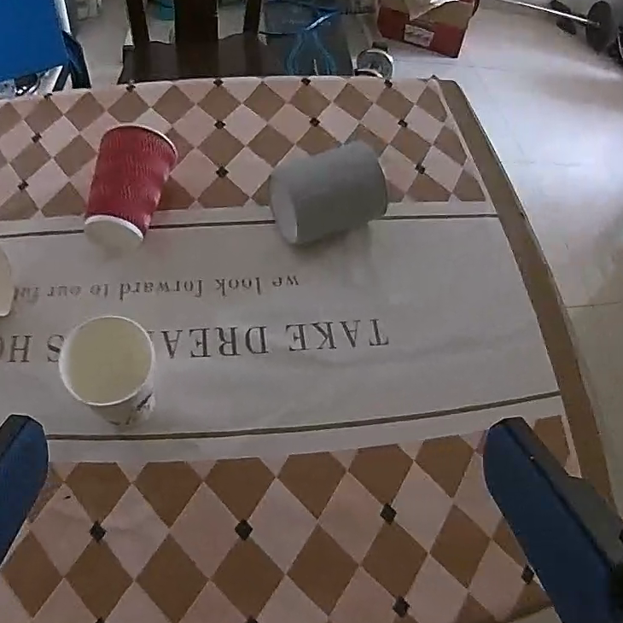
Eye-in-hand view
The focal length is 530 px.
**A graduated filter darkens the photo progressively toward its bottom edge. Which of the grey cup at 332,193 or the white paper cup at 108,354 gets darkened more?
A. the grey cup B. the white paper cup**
B

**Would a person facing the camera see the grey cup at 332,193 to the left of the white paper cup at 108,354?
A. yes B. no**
A

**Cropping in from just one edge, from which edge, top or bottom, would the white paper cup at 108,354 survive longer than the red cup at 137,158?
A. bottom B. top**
B

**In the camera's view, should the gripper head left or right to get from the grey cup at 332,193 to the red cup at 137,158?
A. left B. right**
A

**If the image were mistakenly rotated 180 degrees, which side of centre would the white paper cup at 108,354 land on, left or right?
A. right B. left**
A

